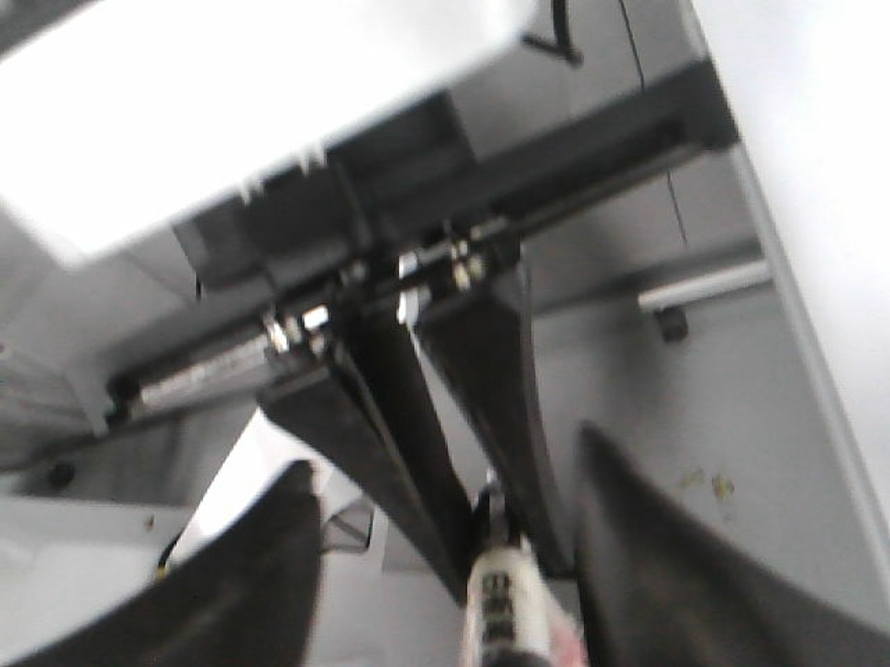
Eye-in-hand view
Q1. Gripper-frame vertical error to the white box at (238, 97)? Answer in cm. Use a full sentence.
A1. In gripper coordinates, the vertical correction needed to align with the white box at (238, 97) is 6.5 cm up.

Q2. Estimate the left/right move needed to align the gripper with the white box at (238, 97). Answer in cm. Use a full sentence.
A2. Measured sideways from the fingers, the position of the white box at (238, 97) is 3.4 cm left.

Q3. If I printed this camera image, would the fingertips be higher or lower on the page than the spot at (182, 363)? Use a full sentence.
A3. In the camera image, the fingertips appear lower than the spot at (182, 363).

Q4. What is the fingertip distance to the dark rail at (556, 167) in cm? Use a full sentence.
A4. The separation between the fingertips and the dark rail at (556, 167) measures 6.6 cm.

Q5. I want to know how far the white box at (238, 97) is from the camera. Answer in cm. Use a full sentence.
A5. From where the picture was taken, the white box at (238, 97) is about 10.5 cm away.

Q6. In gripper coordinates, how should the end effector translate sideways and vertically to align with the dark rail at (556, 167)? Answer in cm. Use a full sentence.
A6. To line the gripper up with the dark rail at (556, 167) in its own frame, it should move 1.9 cm right and 5.1 cm up.

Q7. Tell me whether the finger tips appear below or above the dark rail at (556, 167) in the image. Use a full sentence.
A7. The finger tips appear below the dark rail at (556, 167) in the image.

